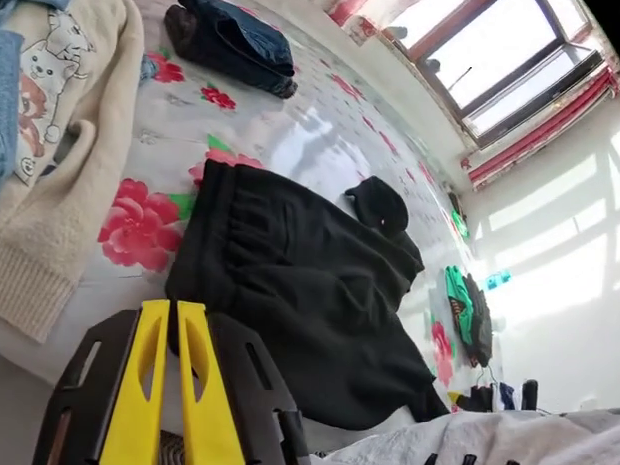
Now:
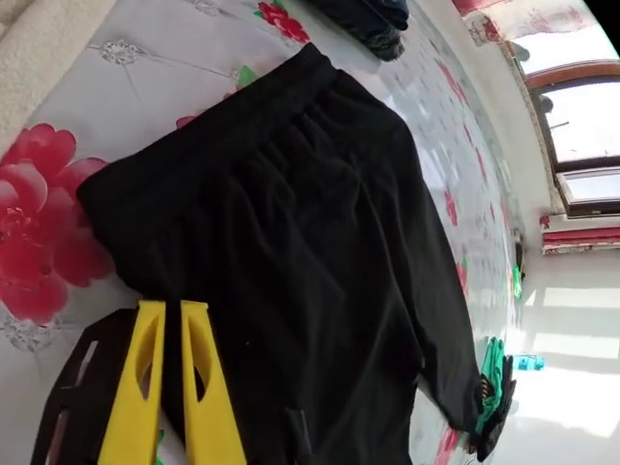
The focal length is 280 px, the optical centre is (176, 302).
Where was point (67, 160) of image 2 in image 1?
[145, 195]
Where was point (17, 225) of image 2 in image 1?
[132, 227]
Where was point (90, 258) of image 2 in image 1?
[176, 239]
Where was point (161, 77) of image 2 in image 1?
[172, 149]
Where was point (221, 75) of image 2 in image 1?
[200, 142]
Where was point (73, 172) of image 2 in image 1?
[151, 200]
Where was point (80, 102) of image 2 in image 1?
[141, 167]
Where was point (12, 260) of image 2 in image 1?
[136, 243]
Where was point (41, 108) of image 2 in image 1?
[122, 171]
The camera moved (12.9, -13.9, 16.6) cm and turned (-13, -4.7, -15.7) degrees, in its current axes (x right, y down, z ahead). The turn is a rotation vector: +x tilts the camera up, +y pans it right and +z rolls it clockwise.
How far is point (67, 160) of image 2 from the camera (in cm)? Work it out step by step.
In image 1: (145, 195)
Lens distortion: too large to triangulate
Depth by eye ≈ 19.4 cm
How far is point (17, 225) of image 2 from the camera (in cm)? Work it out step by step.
In image 1: (132, 227)
Lens distortion: too large to triangulate
Depth by eye ≈ 18.4 cm
